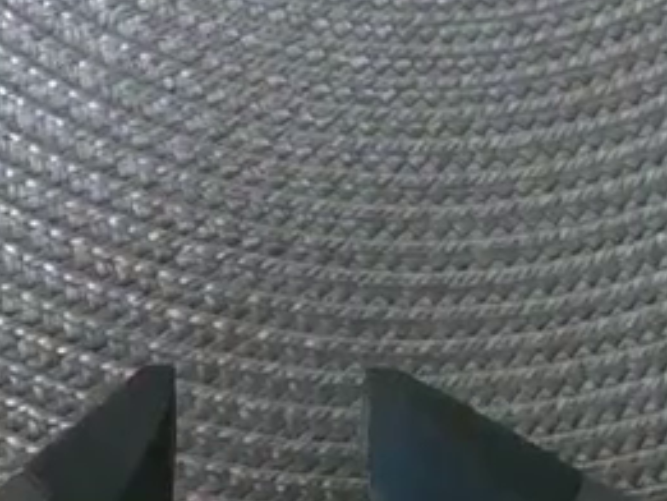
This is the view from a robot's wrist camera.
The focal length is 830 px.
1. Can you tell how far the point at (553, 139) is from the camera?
about 14.5cm
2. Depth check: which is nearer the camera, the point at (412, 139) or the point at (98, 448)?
the point at (98, 448)
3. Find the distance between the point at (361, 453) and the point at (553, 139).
about 6.1cm
